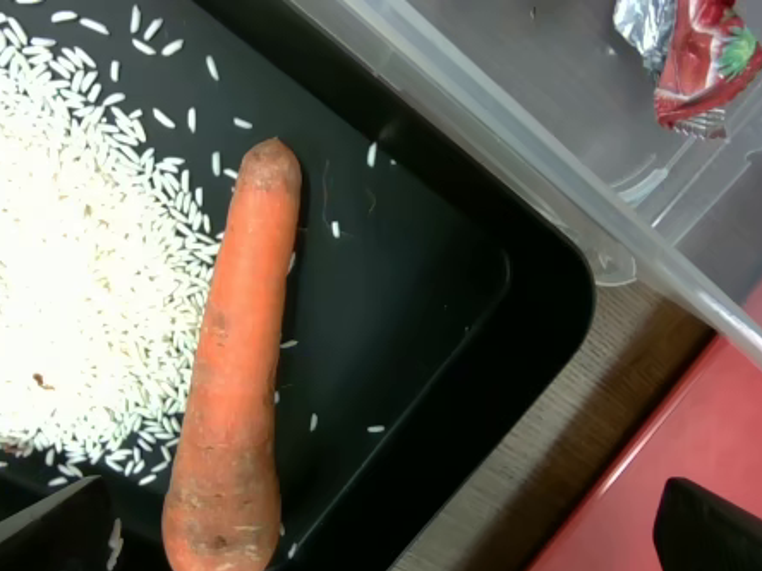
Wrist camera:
How far past the fingertips, in the pointing direction, is the black tray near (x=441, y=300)? 108 millimetres
How far past the fingertips, in the pointing direction, is the red wrapper? 102 millimetres
How far past the fingertips, in the pointing direction, is the carrot? 54 millimetres
How far should you strafe to line up with the red wrapper? 94 millimetres right
Check the wrist cam and decide if the hand goes up or down to aim at the carrot. Down
which way to nudge the arm for the black tray, left or right Right
can u tell if the carrot is left or right of gripper Left
Give the up/down error between the gripper's forward axis and the red wrapper, measured in the wrist camera view. 68 millimetres up
